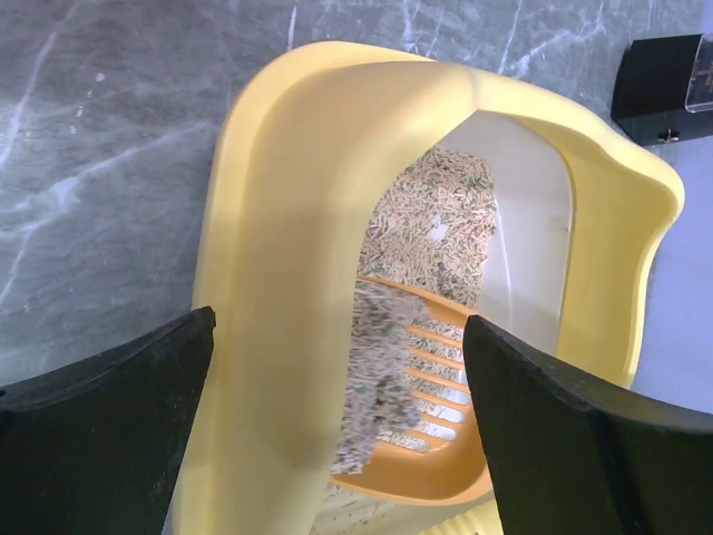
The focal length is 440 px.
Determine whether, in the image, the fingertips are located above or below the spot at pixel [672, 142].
Below.

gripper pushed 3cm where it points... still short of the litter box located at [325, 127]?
Yes.

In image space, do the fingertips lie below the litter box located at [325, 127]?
Yes.

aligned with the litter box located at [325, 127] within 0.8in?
No.

